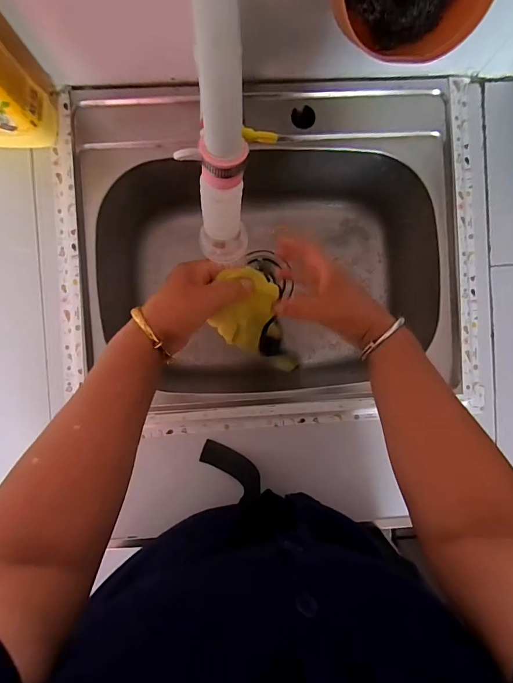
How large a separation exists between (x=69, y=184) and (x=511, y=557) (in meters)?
0.569

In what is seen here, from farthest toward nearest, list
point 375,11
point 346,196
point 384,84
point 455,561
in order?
1. point 346,196
2. point 384,84
3. point 375,11
4. point 455,561

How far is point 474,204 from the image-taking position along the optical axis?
1.658ft

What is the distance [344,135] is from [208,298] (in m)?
0.328

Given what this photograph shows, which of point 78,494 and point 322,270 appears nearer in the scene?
point 78,494

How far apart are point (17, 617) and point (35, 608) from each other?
13mm

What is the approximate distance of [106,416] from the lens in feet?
0.943

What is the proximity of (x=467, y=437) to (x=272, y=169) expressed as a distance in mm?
484

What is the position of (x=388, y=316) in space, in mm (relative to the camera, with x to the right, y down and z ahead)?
(127, -24, 355)

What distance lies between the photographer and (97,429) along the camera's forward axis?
28.1 cm

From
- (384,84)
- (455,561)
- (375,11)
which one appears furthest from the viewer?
(384,84)

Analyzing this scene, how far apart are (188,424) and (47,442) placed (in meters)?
0.229

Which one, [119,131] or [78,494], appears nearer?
[78,494]

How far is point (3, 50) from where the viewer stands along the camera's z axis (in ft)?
1.180

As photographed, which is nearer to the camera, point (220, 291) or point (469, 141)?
point (220, 291)

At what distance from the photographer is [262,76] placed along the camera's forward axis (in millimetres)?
444

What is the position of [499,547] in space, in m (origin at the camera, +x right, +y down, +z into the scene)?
(0.164, 0.138, 0.247)

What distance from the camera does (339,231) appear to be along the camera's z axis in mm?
655

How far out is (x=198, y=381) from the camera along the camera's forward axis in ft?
2.320

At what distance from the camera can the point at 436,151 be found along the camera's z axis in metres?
0.494

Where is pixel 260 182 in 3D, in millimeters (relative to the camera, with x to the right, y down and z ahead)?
(7, -263, 608)

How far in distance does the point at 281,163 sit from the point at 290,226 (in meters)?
0.109

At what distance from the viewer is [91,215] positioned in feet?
1.555
